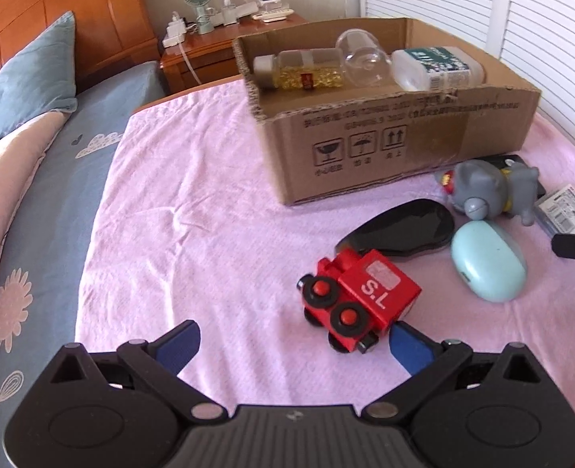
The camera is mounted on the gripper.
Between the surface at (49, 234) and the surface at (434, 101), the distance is 53.4 cm.
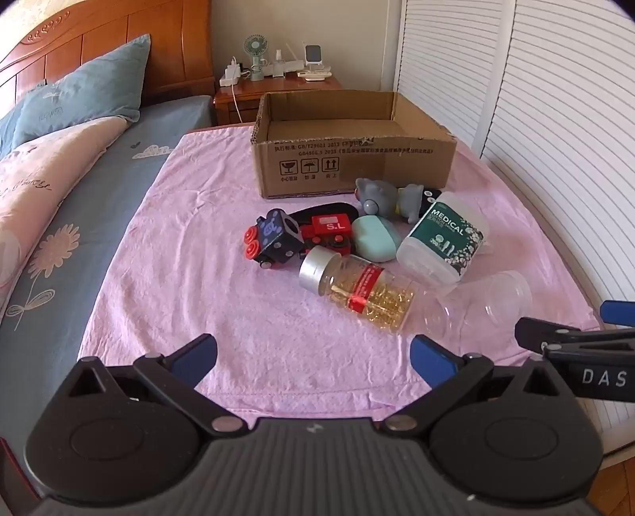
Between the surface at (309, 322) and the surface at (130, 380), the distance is 17.6 cm.
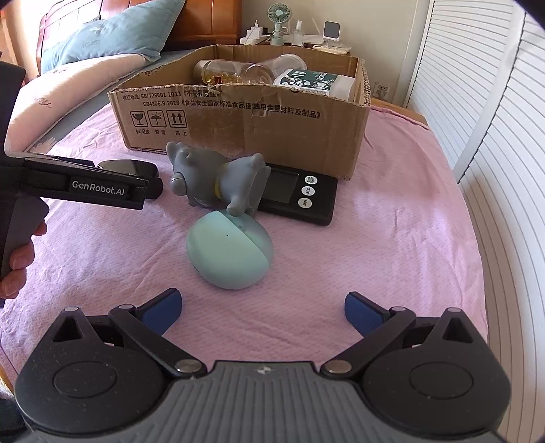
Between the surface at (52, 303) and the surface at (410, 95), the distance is 138.9 cm.
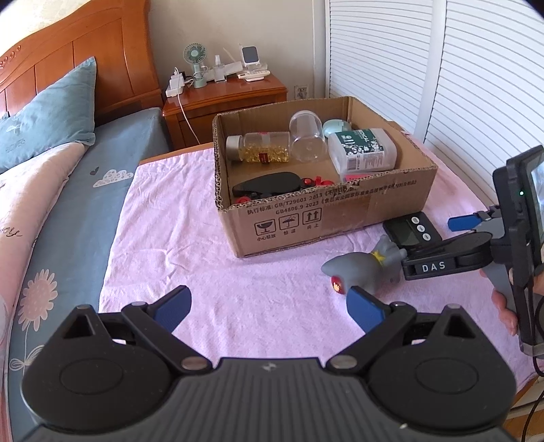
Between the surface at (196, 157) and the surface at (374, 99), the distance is 79.0 cm.
